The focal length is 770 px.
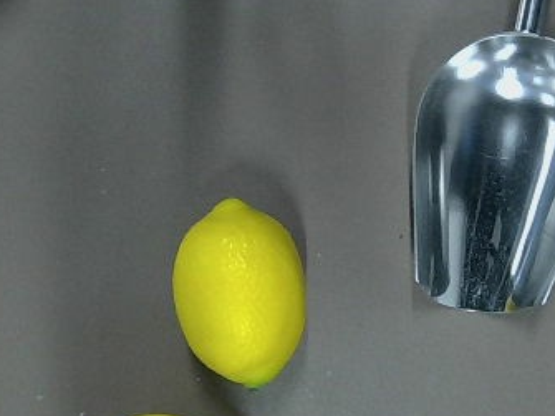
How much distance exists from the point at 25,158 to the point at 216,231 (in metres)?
0.127

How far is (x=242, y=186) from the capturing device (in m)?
0.420

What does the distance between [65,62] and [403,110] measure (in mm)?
185

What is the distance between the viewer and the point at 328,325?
417 mm

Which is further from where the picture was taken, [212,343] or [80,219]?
[80,219]

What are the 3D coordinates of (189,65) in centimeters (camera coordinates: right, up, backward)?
(-4.7, 7.8, -42.2)

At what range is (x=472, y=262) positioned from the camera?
39.5cm

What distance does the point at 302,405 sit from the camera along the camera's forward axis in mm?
418

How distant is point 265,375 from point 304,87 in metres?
0.155

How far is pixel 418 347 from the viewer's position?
414 millimetres

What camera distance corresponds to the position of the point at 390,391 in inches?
16.33

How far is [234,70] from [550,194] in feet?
0.594

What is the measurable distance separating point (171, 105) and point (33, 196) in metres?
0.089

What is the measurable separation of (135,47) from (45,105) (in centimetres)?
5.7

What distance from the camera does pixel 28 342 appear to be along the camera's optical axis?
0.427 meters

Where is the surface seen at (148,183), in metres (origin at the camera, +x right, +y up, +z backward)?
(-0.069, 0.014, -0.424)

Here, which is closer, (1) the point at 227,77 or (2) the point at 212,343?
(2) the point at 212,343

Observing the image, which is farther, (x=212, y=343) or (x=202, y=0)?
(x=202, y=0)

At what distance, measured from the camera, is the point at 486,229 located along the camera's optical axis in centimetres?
38.9

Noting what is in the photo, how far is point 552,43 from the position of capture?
360 millimetres

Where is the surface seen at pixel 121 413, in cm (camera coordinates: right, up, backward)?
(-8.3, -11.1, -42.4)
